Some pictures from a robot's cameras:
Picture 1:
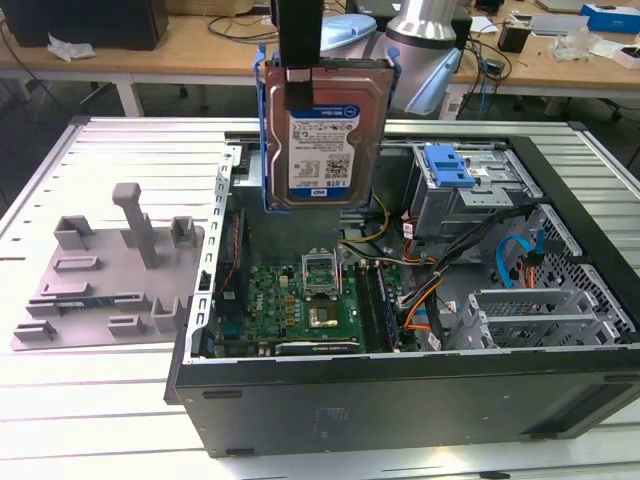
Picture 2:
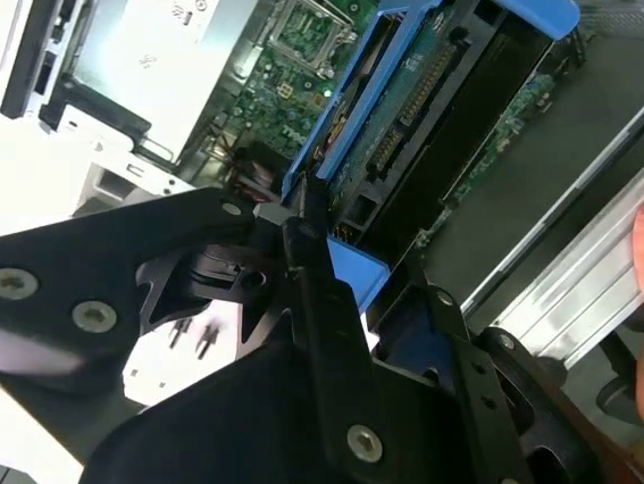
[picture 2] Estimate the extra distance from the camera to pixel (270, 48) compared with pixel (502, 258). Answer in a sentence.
Pixel (270, 48) sits 6.5 cm further back.
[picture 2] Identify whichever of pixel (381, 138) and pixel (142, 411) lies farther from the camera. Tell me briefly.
pixel (381, 138)
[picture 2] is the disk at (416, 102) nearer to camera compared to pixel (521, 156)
Yes.
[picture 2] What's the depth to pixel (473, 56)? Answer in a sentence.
It's roughly 11.2 cm from the lens.
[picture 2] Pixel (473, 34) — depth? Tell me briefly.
Approximately 11.0 cm.
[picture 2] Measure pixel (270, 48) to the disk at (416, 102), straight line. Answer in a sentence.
They're about 31.2 cm apart.
